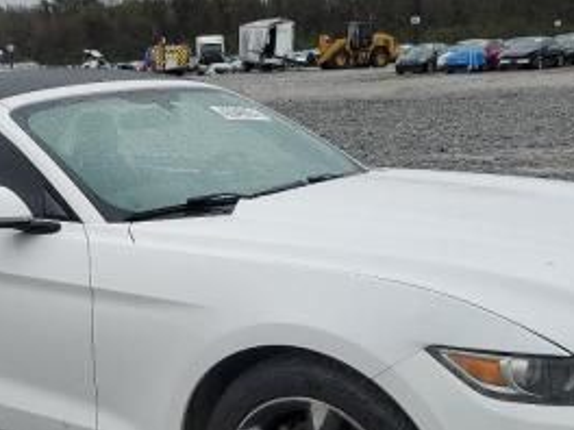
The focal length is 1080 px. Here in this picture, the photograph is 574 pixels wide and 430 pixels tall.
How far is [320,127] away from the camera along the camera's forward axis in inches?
811

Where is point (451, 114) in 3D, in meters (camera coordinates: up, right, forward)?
(1.99, 3.25, 22.12)

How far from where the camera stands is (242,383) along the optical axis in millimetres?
2916

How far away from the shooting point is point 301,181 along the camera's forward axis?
12.8 feet

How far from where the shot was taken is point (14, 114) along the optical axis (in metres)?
3.65

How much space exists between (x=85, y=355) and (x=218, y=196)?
0.67 m

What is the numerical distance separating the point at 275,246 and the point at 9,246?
3.03 feet

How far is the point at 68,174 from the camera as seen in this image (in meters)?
3.44

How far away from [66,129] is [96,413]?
3.36ft

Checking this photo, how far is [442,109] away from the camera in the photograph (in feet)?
77.3

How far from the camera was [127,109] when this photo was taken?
12.9 feet

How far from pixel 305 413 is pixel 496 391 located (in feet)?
1.77

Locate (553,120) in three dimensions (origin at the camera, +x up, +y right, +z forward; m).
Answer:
(1.59, 4.53, 19.07)

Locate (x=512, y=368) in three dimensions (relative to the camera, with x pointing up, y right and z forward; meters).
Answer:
(-0.37, 0.53, 2.58)

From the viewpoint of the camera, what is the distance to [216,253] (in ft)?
9.93

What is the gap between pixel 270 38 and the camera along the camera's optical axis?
234 feet
